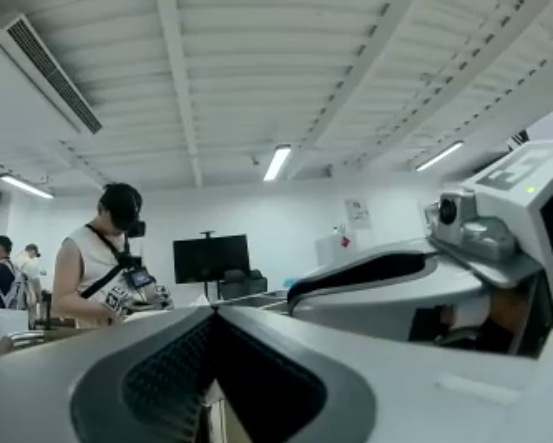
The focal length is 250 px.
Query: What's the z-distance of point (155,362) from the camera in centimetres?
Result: 6.8 cm
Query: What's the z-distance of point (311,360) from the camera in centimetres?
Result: 7.2 cm
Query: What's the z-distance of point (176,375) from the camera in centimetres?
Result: 8.0 cm
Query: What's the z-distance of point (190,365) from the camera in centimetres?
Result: 8.9 cm
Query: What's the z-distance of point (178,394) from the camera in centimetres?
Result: 8.0 cm
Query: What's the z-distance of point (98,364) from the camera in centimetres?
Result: 5.5 cm
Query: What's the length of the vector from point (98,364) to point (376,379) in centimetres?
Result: 7.6 cm
